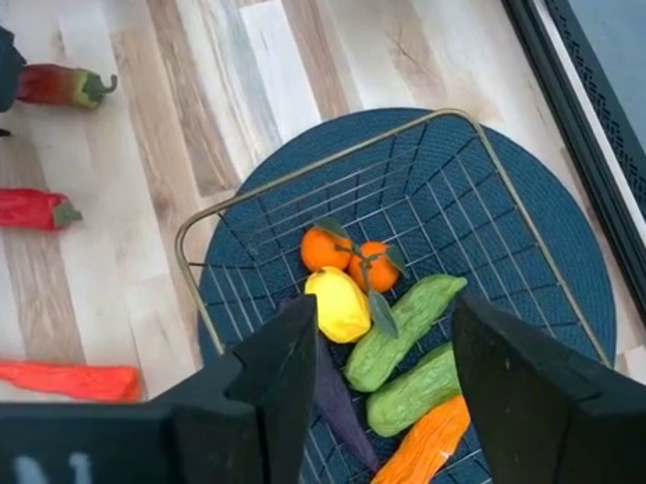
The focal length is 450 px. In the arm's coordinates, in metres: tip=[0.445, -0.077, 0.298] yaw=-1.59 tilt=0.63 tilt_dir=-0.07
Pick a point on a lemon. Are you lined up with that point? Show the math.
Lemon: pixel (344, 310)
Going straight down, the gripper lands at: (342, 346)
Offset right in the image ≈ 0.000 m
Offset up in the image ≈ 0.027 m
Image right, in the arm's axes = (cos(yaw), sin(yaw)) = (cos(-1.59), sin(-1.59)) = (-0.019, -1.000)
Image up, in the arm's axes = (-sin(yaw), cos(yaw)) = (1.000, -0.019)
Move = offset right × image right + offset up × image up = 0.000 × (-0.019, -1.000) + 0.027 × (1.000, -0.019) = (0.027, -0.001) m
New position = tip + move = (0.445, -0.077) + (0.027, -0.001) = (0.472, -0.078) m
Distance to move = √(0.027² + (-0.001)²) = 0.027 m
Lined up (within 0.02 m)? 0.027 ≥ 0.02, so no
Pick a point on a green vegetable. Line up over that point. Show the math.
Green vegetable: pixel (379, 352)
Going straight down, the gripper lands at: (342, 346)
Offset right in the image ≈ 0.029 m
Offset up in the image ≈ -0.005 m
Image right, in the arm's axes = (cos(yaw), sin(yaw)) = (cos(-1.59), sin(-1.59)) = (-0.019, -1.000)
Image up, in the arm's axes = (-sin(yaw), cos(yaw)) = (1.000, -0.019)
Move = offset right × image right + offset up × image up = 0.029 × (-0.019, -1.000) + (-0.005) × (1.000, -0.019) = (-0.006, -0.029) m
New position = tip + move = (0.445, -0.077) + (-0.006, -0.029) = (0.439, -0.106) m
Distance to move = √((-0.006)² + (-0.029)²) = 0.030 m
Lined up before the move (within 0.02 m)? 0.030 ≥ 0.02, so no
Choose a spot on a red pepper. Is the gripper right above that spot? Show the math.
Red pepper: pixel (53, 85)
Going straight down, the gripper lands at: (342, 346)
Offset right in the image ≈ -0.263 m
Offset up in the image ≈ 0.226 m
Image right, in the arm's axes = (cos(yaw), sin(yaw)) = (cos(-1.59), sin(-1.59)) = (-0.019, -1.000)
Image up, in the arm's axes = (-sin(yaw), cos(yaw)) = (1.000, -0.019)
Move = offset right × image right + offset up × image up = -0.263 × (-0.019, -1.000) + 0.226 × (1.000, -0.019) = (0.231, 0.259) m
New position = tip + move = (0.445, -0.077) + (0.231, 0.259) = (0.676, 0.182) m
Distance to move = √(0.231² + 0.259²) = 0.347 m
Lined up (within 0.02 m)? 0.347 ≥ 0.02, so no
